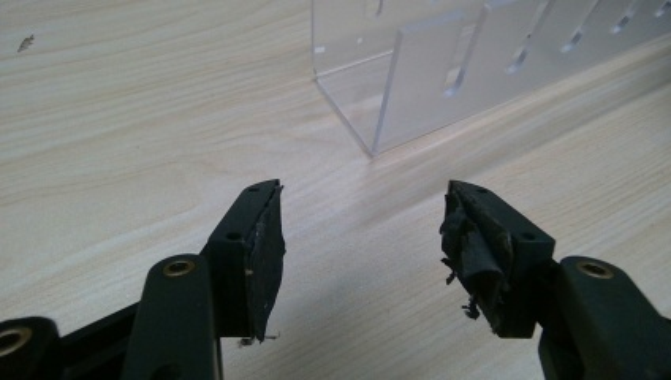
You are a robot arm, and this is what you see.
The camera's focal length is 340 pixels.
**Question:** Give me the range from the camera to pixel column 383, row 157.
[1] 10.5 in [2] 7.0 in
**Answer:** 2

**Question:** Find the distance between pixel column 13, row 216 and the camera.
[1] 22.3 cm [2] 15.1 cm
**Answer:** 2

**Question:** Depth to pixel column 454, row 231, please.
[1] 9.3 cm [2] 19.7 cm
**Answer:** 1

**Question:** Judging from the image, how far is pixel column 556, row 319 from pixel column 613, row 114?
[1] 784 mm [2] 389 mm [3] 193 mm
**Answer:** 3

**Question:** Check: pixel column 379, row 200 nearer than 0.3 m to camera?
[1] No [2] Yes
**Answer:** 2

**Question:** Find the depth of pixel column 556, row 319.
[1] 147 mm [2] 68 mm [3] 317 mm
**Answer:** 2

